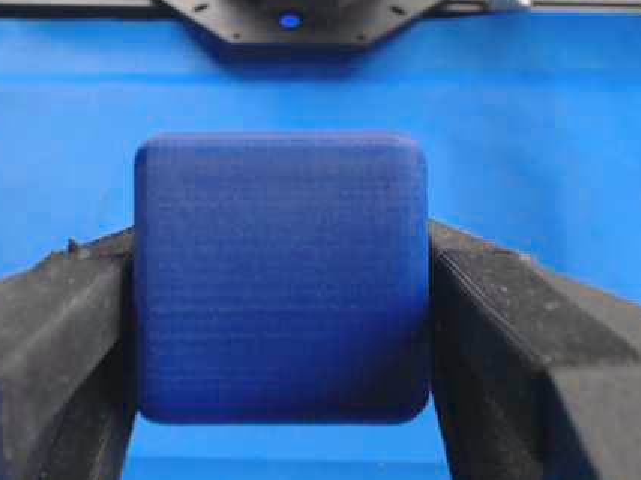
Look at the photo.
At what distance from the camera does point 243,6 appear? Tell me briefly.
Point 243,6 is at a depth of 24.2 in.
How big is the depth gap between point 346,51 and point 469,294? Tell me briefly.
The range offset of point 346,51 beyond point 469,294 is 18.6 in.
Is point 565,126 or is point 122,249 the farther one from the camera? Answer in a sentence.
Between point 565,126 and point 122,249, the greater distance from the camera belongs to point 565,126.
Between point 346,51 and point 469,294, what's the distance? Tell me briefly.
From point 346,51 to point 469,294 it is 19.3 in.
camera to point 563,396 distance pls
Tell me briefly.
Judging by eye, point 563,396 is 3.8 in from the camera.
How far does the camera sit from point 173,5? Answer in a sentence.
Seen from the camera, point 173,5 lies at a depth of 24.3 in.
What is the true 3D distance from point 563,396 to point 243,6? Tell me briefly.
Point 563,396 and point 243,6 sit about 21.6 in from each other.
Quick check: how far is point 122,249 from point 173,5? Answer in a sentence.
The direct distance between point 122,249 and point 173,5 works out to 19.8 in.
